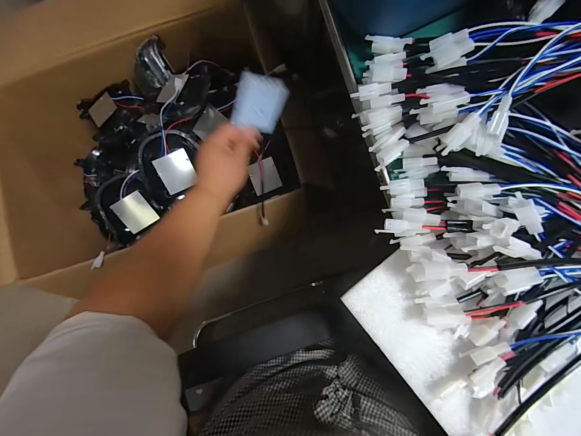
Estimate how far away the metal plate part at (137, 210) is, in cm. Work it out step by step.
Opposite edges: (122, 198), (147, 228)
Actual size: about 8.1 cm
Apparent size = sqrt((147 - 122)^2 + (228 - 198)^2) = 39 px
Focal length: about 280 px
Depth = focal length * actual size / apparent size = 280 * 8.1 / 39 = 58.2 cm
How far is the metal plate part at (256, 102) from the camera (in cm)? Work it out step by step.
Opposite edges: (276, 77), (260, 132)
Actual size: about 7.9 cm
Apparent size = sqrt((276 - 260)^2 + (132 - 77)^2) = 57 px
Depth = focal length * actual size / apparent size = 280 * 7.9 / 57 = 38.8 cm
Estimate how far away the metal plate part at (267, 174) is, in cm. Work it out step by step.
Opposite edges: (257, 162), (269, 192)
Actual size: about 7.2 cm
Apparent size = sqrt((269 - 257)^2 + (192 - 162)^2) = 32 px
Depth = focal length * actual size / apparent size = 280 * 7.2 / 32 = 63.0 cm
